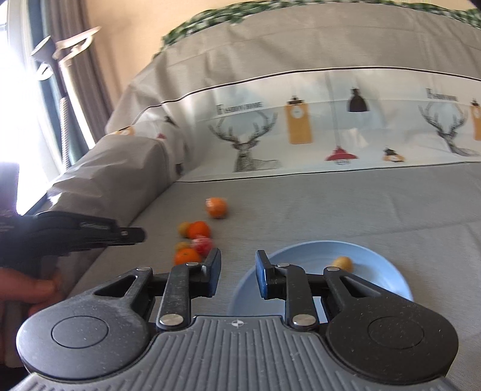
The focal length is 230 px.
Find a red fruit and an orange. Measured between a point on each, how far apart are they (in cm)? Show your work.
Red fruit: at (203, 244), depth ≈ 32.7 cm
Orange: at (184, 255), depth ≈ 30.6 cm
Difference across the image ≈ 2.7 cm
Depth difference = 32.7 − 30.6 = 2.1 cm
Total distance = √(difference across the image² + depth difference²) = √(2.7² + 2.1²) = 3.4 cm
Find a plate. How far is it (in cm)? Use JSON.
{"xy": [313, 257], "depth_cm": 27.1}
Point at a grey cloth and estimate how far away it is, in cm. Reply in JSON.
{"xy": [420, 216], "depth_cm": 27.8}
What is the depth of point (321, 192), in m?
0.409
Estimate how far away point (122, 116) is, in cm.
65.2
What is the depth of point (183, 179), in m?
0.602
